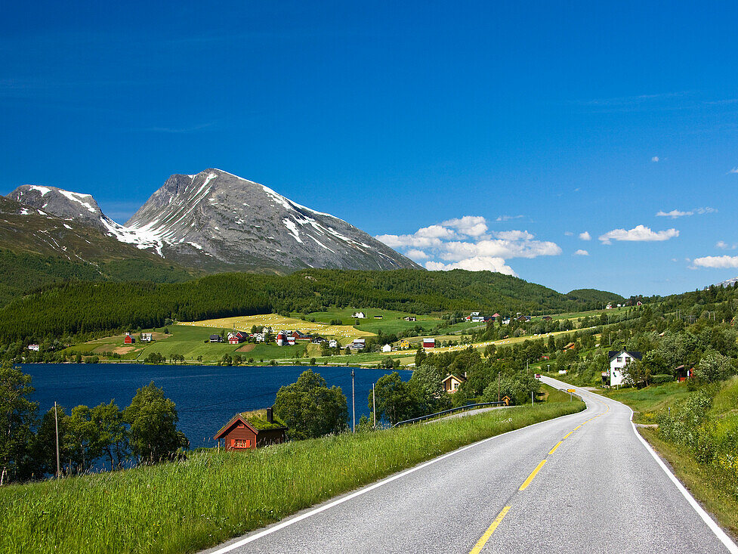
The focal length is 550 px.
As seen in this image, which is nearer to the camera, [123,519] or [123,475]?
[123,519]

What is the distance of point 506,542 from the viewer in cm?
769

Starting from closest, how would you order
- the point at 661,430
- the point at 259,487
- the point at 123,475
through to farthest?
the point at 259,487 < the point at 123,475 < the point at 661,430

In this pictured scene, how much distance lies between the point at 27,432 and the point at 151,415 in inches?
381

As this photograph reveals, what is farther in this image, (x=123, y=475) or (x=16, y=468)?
(x=16, y=468)

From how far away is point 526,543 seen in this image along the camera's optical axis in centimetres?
768

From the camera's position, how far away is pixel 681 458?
16.9 metres

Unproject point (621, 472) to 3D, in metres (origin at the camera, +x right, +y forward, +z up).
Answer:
(6.27, 13.70, -4.88)

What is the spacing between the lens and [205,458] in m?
13.5

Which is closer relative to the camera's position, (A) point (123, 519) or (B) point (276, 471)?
(A) point (123, 519)

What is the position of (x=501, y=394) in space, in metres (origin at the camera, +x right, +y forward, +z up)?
(17.99, 74.49, -16.01)

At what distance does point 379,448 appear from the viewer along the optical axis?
1510 centimetres

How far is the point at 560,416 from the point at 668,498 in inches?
1171

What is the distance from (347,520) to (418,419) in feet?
60.5

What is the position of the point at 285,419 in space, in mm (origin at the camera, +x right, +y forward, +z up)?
(-9304, 61486, -16022)

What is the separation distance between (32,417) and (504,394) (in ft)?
179

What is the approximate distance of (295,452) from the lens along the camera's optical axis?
48.5 ft

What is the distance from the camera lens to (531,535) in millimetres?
8029

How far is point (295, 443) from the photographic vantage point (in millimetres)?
17784

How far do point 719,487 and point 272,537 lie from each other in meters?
9.81

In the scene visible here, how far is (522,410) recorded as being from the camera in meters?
33.3

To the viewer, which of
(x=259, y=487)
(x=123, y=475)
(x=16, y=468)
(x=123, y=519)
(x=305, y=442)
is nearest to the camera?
(x=123, y=519)

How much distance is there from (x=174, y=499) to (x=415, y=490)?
4619mm
